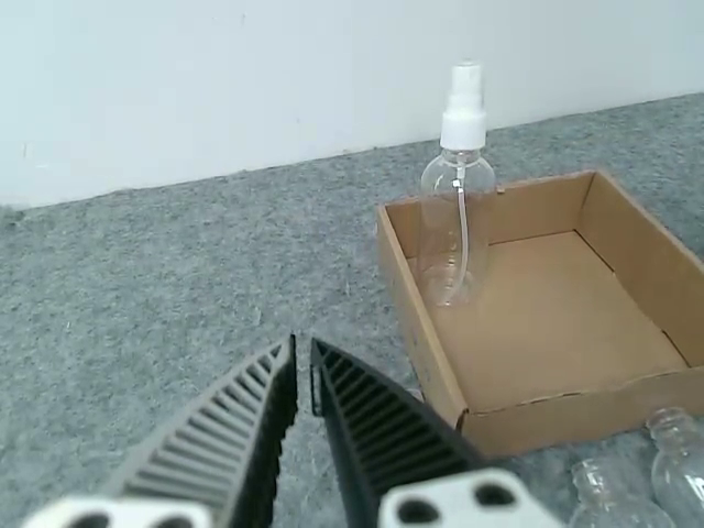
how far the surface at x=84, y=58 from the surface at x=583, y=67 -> 21.6 inches.
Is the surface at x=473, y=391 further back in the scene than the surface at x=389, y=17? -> No.
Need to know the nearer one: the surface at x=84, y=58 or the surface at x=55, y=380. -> The surface at x=55, y=380.
